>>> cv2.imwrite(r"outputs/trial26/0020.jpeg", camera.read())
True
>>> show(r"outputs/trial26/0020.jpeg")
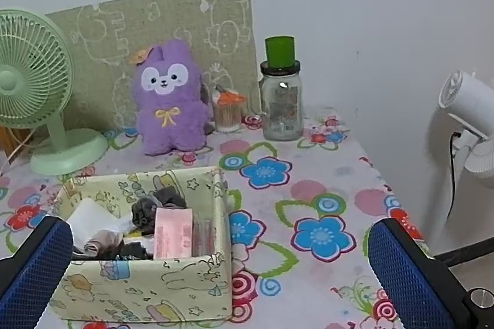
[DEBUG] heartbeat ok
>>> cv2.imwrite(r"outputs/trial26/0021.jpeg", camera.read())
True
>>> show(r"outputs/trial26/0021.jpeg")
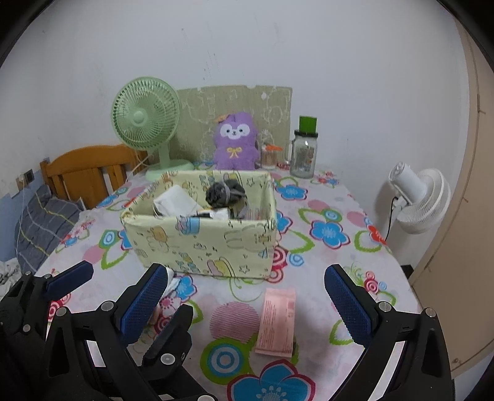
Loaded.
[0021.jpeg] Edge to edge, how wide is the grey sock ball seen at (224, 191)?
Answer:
about 3.7 centimeters
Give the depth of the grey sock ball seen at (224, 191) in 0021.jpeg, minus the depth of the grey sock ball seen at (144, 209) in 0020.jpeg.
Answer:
-9.1 centimeters
